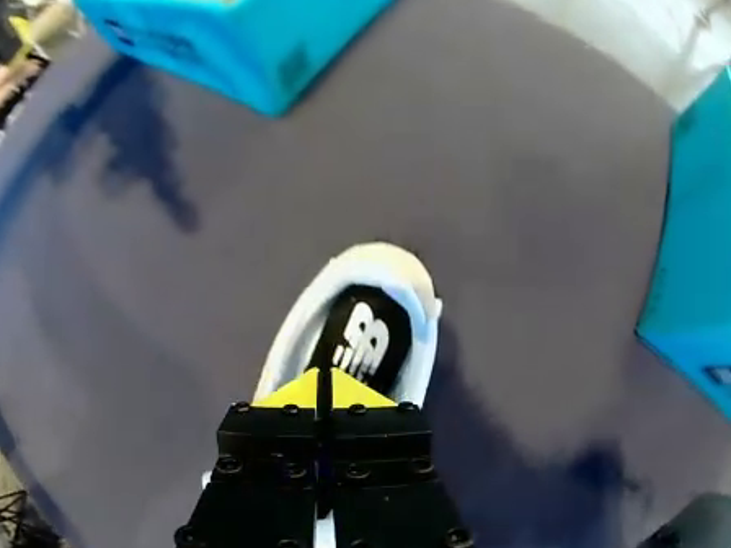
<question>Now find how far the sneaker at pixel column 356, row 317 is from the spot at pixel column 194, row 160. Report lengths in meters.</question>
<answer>0.242</answer>
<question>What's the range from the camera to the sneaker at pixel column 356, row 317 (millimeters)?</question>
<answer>183</answer>
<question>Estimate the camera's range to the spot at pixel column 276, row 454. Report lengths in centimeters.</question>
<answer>7.3</answer>
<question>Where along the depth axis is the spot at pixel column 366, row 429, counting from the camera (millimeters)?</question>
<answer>80</answer>
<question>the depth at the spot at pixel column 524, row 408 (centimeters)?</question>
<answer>25.0</answer>
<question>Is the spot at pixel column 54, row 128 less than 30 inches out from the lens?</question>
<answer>yes</answer>
